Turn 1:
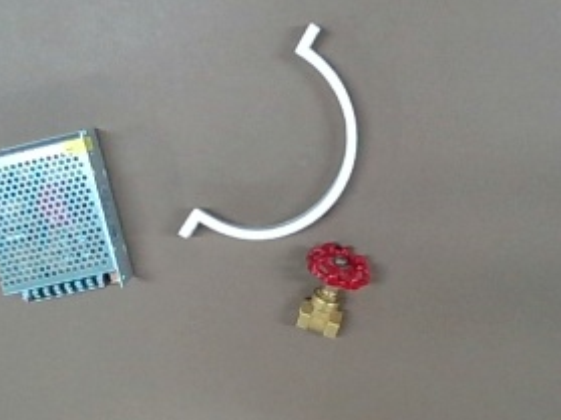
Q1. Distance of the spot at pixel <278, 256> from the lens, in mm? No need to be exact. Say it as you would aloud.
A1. six hundred forty-nine millimetres

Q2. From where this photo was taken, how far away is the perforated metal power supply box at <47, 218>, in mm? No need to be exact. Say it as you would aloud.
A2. six hundred nineteen millimetres

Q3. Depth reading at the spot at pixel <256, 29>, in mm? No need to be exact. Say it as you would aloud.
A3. six hundred eighteen millimetres

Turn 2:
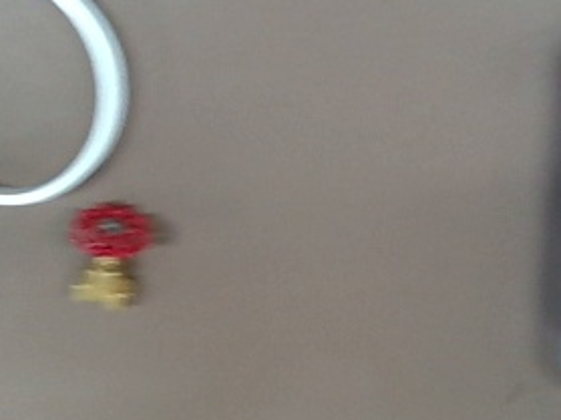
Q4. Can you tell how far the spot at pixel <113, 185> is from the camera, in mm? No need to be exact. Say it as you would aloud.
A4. five hundred forty-six millimetres

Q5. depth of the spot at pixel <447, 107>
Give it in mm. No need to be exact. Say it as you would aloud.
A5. five hundred sixteen millimetres

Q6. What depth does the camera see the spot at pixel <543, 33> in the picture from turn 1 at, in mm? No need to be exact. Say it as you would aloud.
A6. six hundred six millimetres

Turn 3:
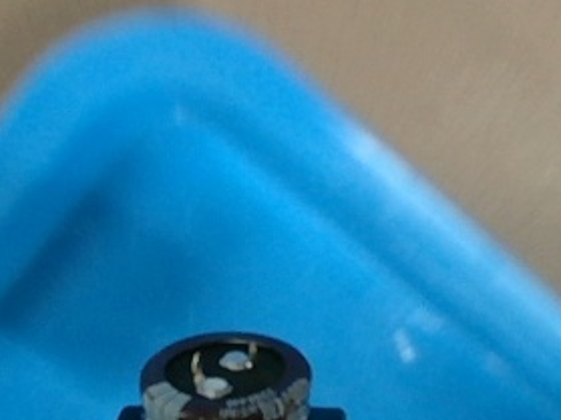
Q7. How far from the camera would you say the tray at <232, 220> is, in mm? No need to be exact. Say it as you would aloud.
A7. one hundred ninety-three millimetres

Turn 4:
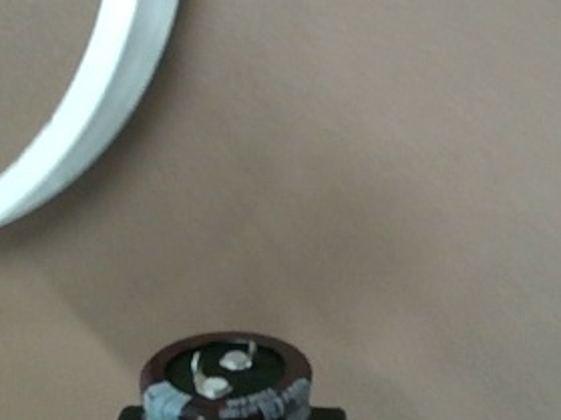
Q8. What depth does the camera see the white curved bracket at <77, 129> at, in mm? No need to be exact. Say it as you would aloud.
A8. one hundred fifty-four millimetres

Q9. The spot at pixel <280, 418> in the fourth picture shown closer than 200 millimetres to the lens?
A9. yes

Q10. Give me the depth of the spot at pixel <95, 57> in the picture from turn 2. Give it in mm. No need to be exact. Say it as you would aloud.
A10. five hundred three millimetres

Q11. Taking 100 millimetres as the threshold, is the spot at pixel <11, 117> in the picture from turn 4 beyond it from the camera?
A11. yes

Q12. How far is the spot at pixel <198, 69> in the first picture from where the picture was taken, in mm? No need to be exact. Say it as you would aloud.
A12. six hundred twenty-six millimetres

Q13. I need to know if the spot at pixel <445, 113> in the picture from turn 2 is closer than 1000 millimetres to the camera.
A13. yes

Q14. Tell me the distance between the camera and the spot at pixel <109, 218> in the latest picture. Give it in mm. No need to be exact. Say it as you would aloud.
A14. one hundred eighty-nine millimetres

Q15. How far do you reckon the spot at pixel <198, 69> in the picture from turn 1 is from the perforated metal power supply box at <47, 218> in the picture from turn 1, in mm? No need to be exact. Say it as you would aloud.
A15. one hundred sixty-nine millimetres

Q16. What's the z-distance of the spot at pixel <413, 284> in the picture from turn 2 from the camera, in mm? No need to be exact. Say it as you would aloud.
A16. five hundred fifty-four millimetres

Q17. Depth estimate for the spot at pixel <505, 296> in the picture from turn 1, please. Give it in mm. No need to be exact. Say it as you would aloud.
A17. six hundred forty-four millimetres

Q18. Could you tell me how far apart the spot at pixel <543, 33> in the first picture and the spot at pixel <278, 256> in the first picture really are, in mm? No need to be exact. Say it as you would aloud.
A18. two hundred seventy-seven millimetres

